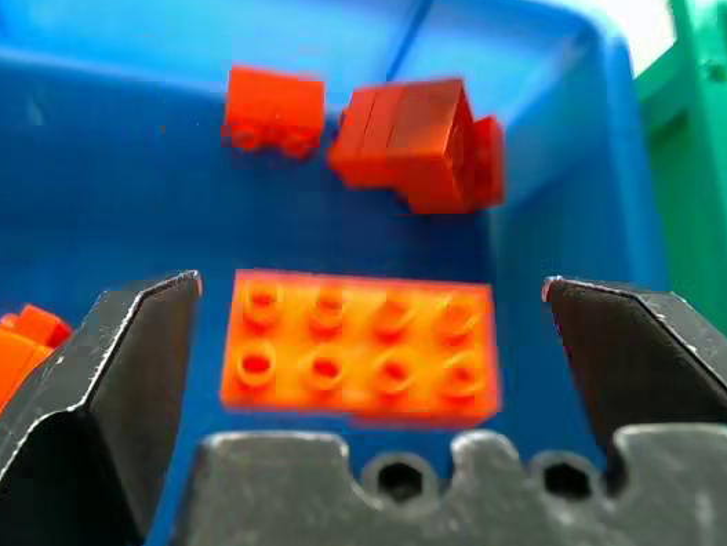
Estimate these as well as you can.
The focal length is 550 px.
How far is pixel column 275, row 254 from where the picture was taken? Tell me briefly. 7.7 in from the camera.
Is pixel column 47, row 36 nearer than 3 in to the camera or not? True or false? false
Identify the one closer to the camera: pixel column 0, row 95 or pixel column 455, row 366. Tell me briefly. Looks like pixel column 455, row 366.
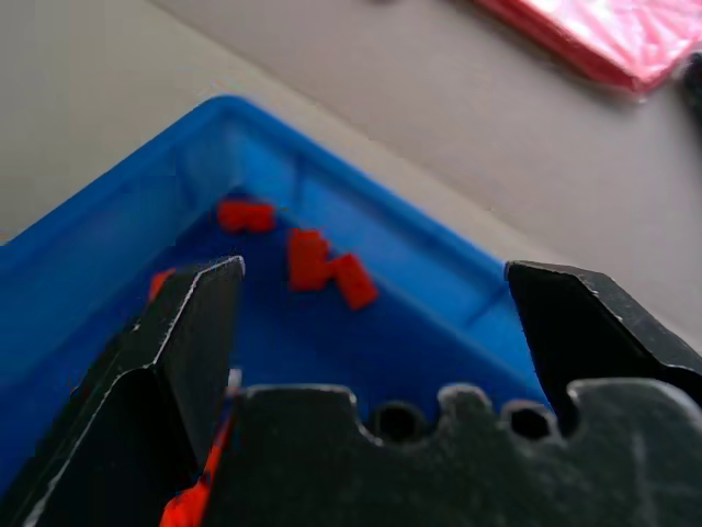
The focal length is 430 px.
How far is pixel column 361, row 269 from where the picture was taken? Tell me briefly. 9.5 in from the camera.
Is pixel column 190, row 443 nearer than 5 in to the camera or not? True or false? true
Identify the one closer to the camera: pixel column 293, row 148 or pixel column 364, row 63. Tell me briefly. Looks like pixel column 293, row 148.
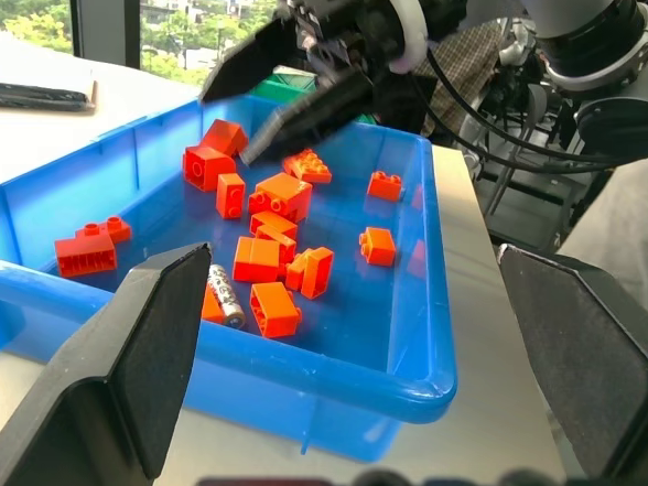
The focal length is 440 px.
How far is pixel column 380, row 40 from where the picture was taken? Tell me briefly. 9.1 in from the camera.
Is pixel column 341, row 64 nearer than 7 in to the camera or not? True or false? false
